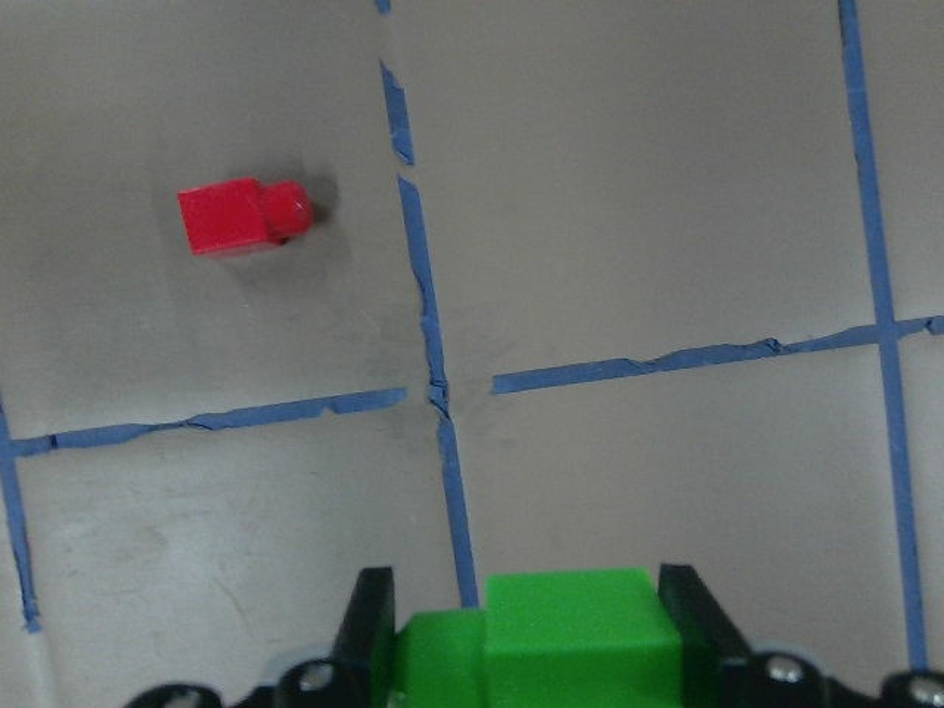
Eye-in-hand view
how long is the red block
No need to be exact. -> The real-world length of the red block comes to approximately 2 in.
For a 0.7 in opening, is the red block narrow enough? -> no
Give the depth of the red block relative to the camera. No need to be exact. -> The red block sits 13 in from the camera.
